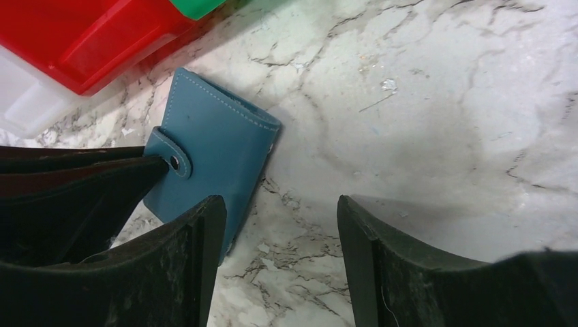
<question>Does the glossy red plastic bin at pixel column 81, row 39 sit on the left-hand side of the gripper in this picture?
[A] Yes
[B] No</question>
<answer>[A] Yes</answer>
<question>How far forward until the jaws are level with the glossy red plastic bin?
[A] 20 millimetres
[B] 90 millimetres
[C] 10 millimetres
[D] 43 millimetres</question>
<answer>[B] 90 millimetres</answer>
